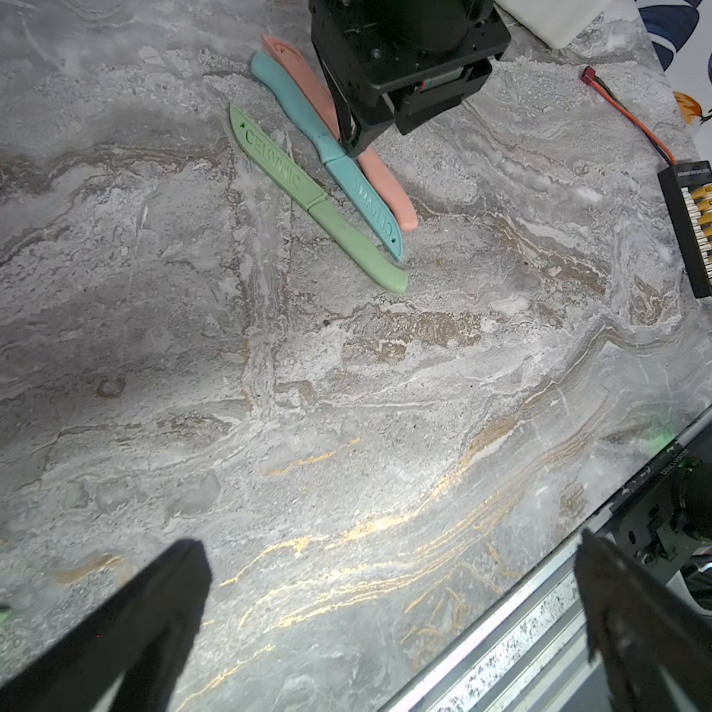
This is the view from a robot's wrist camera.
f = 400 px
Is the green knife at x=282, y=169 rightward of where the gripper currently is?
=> no
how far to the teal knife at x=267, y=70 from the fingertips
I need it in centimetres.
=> 31.8
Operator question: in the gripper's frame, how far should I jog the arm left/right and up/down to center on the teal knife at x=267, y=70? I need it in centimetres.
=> 9.3 to the left and 11.9 up
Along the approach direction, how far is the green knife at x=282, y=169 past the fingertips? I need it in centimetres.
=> 24.3
